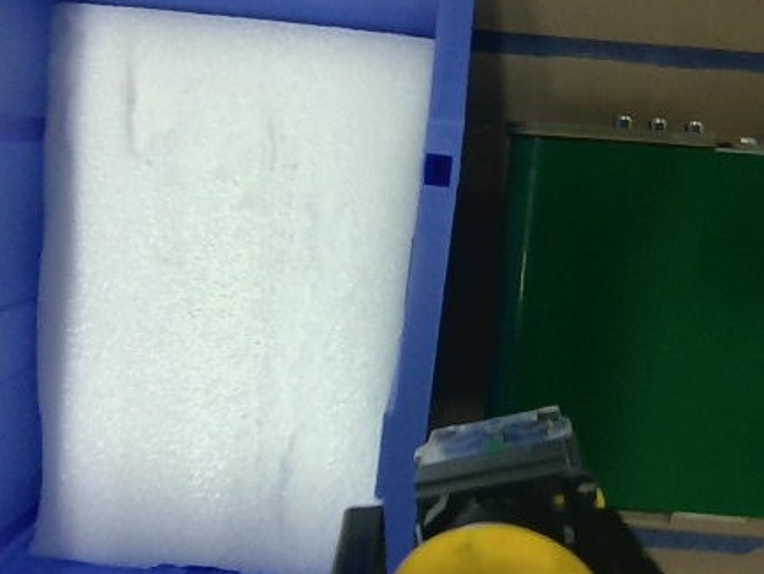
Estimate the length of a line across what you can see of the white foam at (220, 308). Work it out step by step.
Actual size ≈ 25.1 cm
Opposite edges: (199, 563), (244, 20)
Size in pixels = √((244 - 199)² + (563 - 20)²) = 545 px
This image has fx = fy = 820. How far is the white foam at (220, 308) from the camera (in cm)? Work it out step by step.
Distance from the camera = focal length × actual size / size in pixels = 820 × 25.1 / 545 = 37.8 cm
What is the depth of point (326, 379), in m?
0.37
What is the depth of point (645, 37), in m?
0.38
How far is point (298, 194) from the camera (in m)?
0.36
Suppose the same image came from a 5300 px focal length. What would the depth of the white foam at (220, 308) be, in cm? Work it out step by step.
Distance from the camera = focal length × actual size / size in pixels = 5300 × 25.1 / 545 = 244.1 cm
